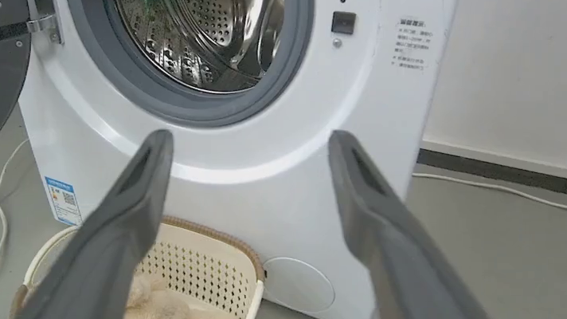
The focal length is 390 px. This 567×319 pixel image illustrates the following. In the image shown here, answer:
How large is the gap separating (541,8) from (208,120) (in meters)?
0.708

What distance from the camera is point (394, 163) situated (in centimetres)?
44.2

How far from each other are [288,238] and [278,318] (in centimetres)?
18.5

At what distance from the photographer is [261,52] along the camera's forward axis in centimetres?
83.2

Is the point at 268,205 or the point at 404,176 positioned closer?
the point at 404,176

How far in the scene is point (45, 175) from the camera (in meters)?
0.680

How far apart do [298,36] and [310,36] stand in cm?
1.4

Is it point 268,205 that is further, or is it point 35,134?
point 35,134

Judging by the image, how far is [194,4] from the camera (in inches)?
31.00

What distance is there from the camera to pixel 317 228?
53.1cm

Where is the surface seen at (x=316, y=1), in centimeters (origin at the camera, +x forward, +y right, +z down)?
(39.3, 3.4, -16.2)

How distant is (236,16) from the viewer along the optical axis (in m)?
0.813

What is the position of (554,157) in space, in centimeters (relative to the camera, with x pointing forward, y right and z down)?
(93.9, 60.8, -0.7)

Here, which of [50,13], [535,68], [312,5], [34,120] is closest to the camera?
[312,5]

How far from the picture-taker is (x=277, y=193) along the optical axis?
520 millimetres

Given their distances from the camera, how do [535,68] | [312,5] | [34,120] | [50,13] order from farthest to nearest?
[535,68], [34,120], [50,13], [312,5]

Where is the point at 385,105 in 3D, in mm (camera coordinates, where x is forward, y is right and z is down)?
(409, 102, -56)

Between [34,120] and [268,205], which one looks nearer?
[268,205]

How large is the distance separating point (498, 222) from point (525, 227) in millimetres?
52

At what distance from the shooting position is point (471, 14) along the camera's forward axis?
0.826 meters

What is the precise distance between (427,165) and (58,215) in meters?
0.863

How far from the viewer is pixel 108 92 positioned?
21.61 inches

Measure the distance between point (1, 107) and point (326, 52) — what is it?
44.3cm
